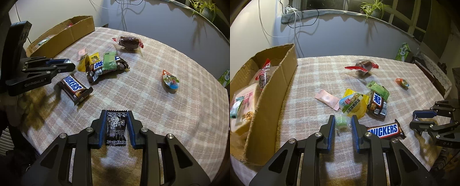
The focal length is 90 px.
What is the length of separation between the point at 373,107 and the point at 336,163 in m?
0.104

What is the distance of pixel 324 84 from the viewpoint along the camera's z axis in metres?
0.180

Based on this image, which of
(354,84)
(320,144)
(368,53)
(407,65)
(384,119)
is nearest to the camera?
(320,144)

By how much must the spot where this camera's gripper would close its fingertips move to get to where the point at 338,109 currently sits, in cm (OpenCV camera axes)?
(-0.8, -1.0, 1.6)

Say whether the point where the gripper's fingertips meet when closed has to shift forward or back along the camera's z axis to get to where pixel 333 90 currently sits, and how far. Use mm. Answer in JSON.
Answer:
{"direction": "forward", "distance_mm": 41}

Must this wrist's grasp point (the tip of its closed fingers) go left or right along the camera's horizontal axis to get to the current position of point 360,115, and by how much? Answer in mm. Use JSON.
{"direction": "right", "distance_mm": 28}

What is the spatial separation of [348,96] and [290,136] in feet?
0.374

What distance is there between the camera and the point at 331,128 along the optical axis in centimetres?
9.1

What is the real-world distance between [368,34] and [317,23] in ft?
1.355

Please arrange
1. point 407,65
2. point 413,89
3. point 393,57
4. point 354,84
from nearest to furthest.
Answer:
point 354,84, point 413,89, point 407,65, point 393,57

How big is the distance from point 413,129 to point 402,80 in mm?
142

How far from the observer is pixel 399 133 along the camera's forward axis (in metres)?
0.103

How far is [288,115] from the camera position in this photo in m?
0.124

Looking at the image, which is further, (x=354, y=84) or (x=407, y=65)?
(x=407, y=65)

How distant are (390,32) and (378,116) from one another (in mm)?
847

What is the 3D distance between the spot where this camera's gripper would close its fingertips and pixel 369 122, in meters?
0.046

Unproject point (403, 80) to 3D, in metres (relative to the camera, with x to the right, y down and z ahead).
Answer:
(0.174, -0.042, 0.208)

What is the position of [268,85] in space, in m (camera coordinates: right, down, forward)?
(-0.096, -0.012, 0.082)

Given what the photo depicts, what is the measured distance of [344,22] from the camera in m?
0.471

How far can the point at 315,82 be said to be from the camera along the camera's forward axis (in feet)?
0.588

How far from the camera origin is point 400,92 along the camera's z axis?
19.8 cm

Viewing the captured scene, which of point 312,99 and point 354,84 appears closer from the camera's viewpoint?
point 312,99

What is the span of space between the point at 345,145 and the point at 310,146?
62mm

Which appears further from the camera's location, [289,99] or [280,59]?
[280,59]

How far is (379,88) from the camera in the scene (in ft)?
0.518

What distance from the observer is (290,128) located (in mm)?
111

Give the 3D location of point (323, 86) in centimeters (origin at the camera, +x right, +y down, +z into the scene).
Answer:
(-3.9, -1.7, 17.5)
